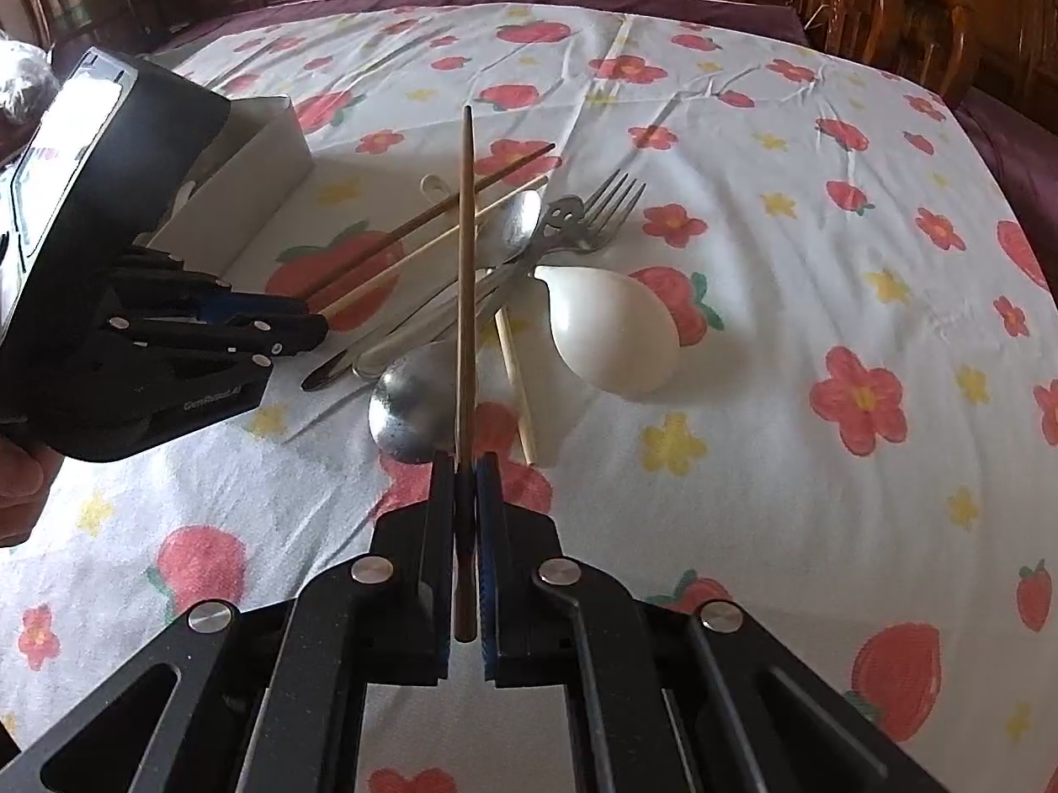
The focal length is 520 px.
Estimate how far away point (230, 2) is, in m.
1.377
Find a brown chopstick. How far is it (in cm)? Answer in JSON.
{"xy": [427, 215], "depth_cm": 28.6}
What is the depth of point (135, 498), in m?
0.202
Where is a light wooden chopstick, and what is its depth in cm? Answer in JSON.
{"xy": [348, 300], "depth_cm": 25.7}
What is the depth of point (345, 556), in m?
0.178
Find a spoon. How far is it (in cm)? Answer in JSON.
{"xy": [614, 333], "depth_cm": 19.9}
